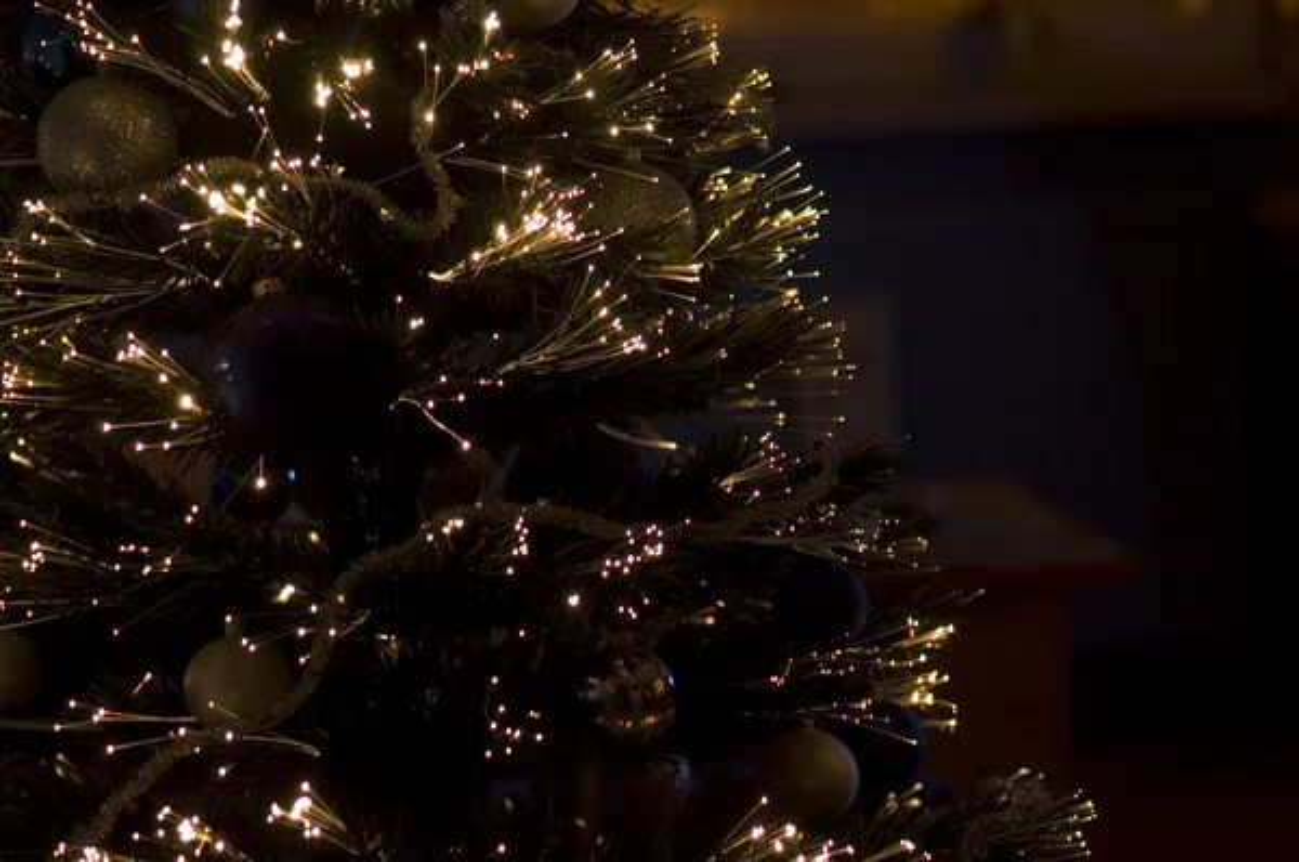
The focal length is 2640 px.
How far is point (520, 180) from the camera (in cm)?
122.8
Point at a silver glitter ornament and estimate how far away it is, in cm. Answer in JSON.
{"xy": [107, 137], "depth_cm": 117.0}
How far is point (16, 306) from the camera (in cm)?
117.9
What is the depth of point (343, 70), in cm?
118.2
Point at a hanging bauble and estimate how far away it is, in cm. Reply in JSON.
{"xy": [297, 377], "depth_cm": 112.6}
